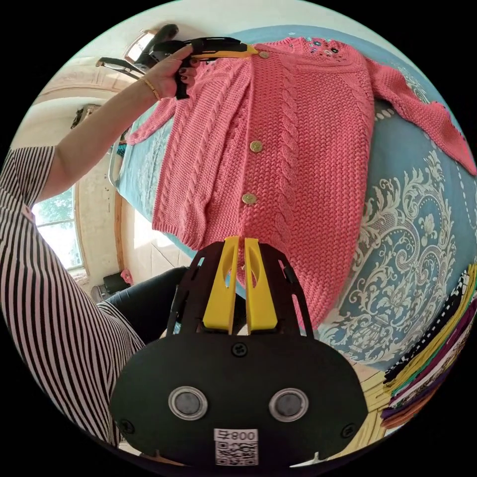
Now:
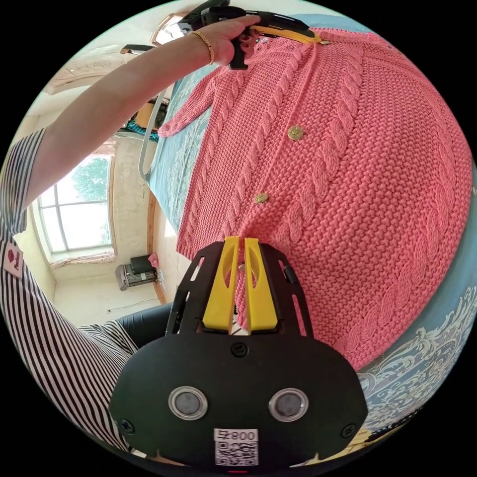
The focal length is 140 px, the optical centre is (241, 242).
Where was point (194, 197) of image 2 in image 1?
[164, 183]
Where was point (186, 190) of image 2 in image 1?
[156, 181]
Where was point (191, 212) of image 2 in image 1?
[162, 194]
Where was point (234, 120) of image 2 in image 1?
[190, 125]
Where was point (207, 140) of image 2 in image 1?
[171, 141]
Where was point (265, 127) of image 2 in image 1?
[209, 127]
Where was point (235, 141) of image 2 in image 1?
[191, 139]
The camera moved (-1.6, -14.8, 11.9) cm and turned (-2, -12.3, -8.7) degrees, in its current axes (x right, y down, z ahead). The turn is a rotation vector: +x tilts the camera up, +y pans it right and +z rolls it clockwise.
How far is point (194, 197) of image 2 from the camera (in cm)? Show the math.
In image 1: (164, 183)
Lens distortion: too large to triangulate
Depth: about 38.3 cm
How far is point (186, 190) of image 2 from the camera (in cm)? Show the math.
In image 1: (156, 181)
Lens distortion: too large to triangulate
Depth: about 45.8 cm
